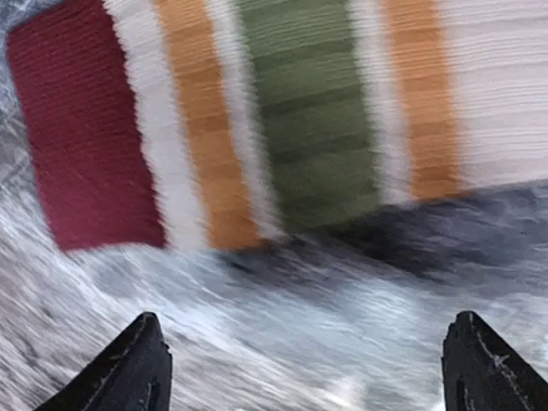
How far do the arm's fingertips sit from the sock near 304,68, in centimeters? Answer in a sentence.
From the end effector fingertips to the sock near 304,68 it is 7.4 cm.
